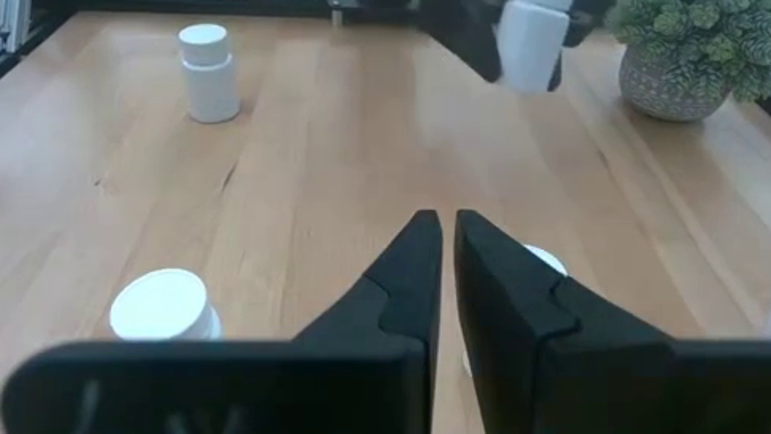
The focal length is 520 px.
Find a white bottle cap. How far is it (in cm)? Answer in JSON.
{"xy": [161, 310], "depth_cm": 19.8}
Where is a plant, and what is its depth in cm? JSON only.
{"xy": [706, 18], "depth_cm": 37.9}
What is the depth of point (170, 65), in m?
0.49
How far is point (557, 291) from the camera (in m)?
0.07
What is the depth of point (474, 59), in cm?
33.5
